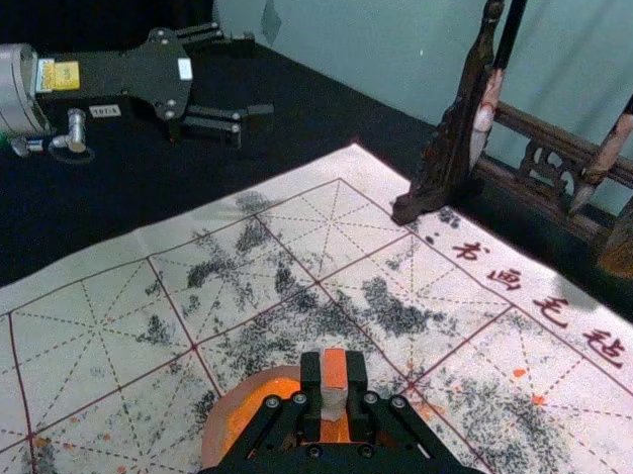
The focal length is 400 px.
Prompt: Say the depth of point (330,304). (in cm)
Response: Roughly 28.5 cm.

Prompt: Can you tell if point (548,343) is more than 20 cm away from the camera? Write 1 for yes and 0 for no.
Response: 1

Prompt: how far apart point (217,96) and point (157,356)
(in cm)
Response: Just about 40.3 cm.

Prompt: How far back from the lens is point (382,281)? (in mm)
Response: Roughly 300 mm from the viewpoint.

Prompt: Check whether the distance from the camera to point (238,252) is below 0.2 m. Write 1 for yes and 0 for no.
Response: 0

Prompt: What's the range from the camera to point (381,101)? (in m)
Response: Somewhere near 0.525 m.

